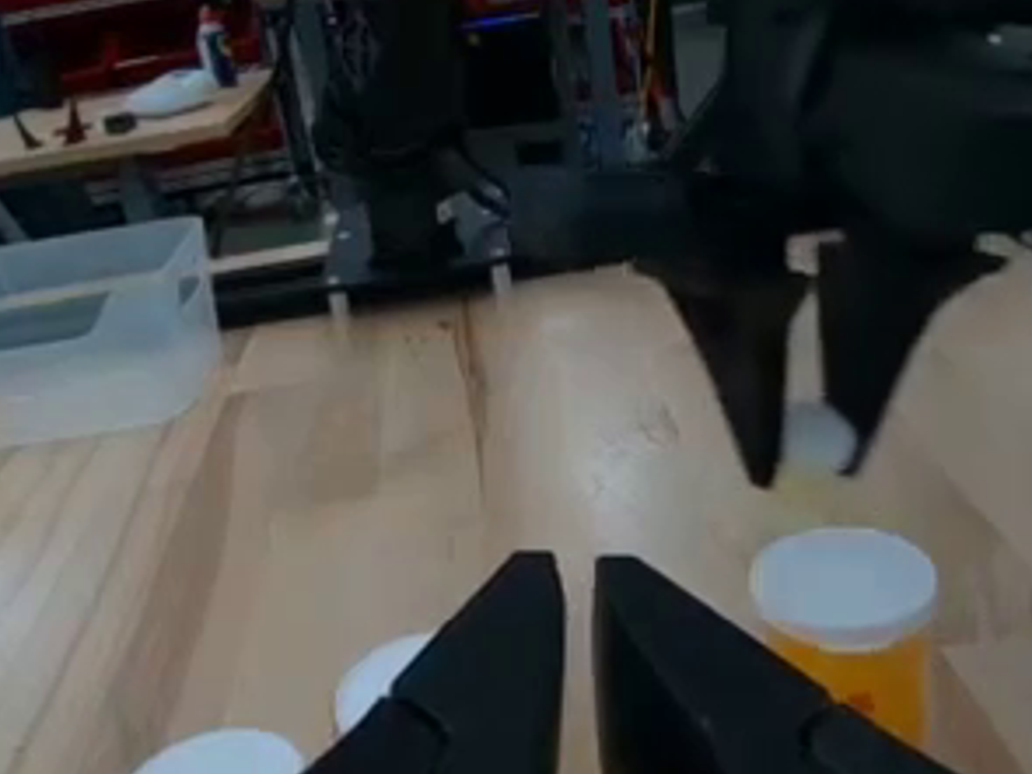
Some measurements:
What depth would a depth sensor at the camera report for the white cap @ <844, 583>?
That's 287 mm.

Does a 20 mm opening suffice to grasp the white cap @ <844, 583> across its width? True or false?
False.

